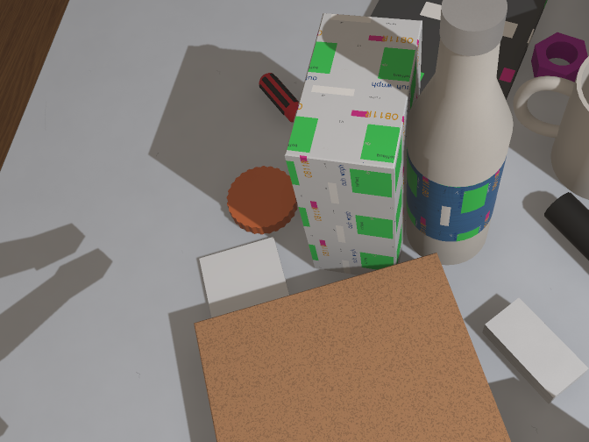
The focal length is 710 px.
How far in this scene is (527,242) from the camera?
20.38 inches

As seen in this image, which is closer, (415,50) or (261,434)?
(415,50)

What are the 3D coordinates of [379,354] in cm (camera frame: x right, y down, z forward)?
(5.5, 8.7, 45.7)

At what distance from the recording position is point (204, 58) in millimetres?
640

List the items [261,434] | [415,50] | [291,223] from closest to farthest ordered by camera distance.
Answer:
1. [415,50]
2. [261,434]
3. [291,223]

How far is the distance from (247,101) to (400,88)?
0.235 metres

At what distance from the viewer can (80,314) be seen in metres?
0.539

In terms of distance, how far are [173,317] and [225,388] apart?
0.090m

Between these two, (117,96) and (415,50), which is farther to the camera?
(117,96)

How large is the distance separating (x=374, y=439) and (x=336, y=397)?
3.5 centimetres

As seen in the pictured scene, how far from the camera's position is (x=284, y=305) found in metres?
0.482

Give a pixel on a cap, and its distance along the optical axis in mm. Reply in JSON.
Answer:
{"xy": [262, 200], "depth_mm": 551}

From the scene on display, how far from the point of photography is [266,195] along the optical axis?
553 mm

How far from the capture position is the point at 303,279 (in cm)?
52.8

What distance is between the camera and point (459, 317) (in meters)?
0.461

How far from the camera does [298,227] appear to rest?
1.800ft

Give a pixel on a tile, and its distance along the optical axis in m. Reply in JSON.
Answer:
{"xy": [243, 277], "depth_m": 0.530}

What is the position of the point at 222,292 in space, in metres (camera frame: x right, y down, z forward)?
(-0.054, 0.053, 0.527)

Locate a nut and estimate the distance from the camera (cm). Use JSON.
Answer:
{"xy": [559, 50], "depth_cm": 58.0}

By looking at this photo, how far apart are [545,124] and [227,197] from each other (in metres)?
0.249

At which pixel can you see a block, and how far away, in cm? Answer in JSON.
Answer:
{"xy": [534, 350], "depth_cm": 46.4}
